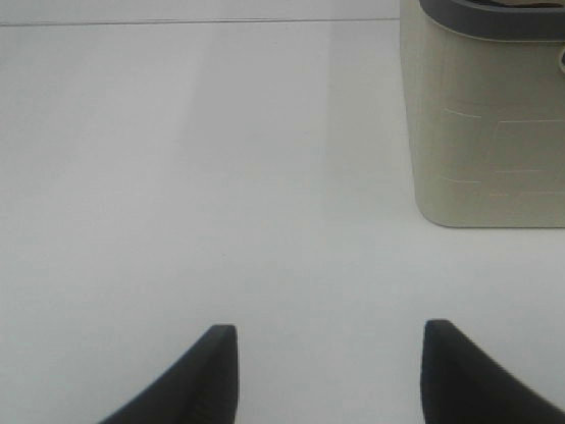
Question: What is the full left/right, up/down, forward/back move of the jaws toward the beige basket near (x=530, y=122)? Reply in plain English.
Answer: The displacement from the fingertips to the beige basket near (x=530, y=122) in the end-effector frame is 14.7 cm to the right, 1.3 cm up and 25.5 cm forward.

